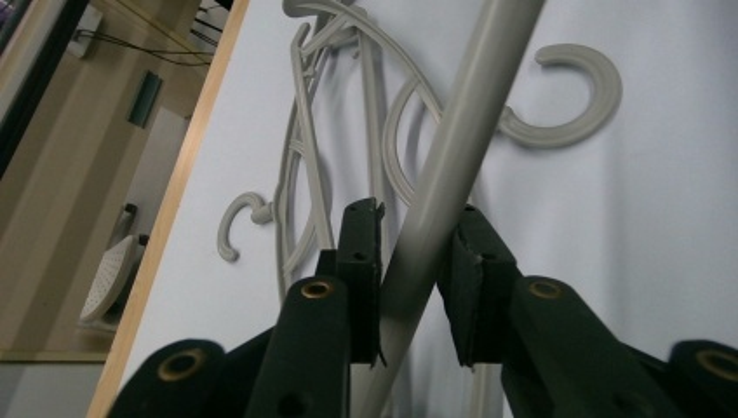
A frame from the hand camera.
[request] From where the camera is, is the spot at pixel [402, 33] the more distant one compared to the thick bar at [436, 201]?
(a) No (b) Yes
[reply] b
[request] does the camera sit more than 3.7 inches from the spot at pixel [630, 110]
(a) Yes (b) No
[reply] a
[request] the camera and the spot at pixel [72, 291] less than 30 inches apart?
(a) No (b) Yes
[reply] a
[request] Please report the distance between the lens and the spot at pixel [519, 209].
(a) 7.9 inches (b) 5.2 inches
[reply] a
[request] What's the distance to the spot at pixel [91, 337] from the camera position?
(a) 37.0 inches (b) 57.0 inches (c) 87.7 inches
[reply] b
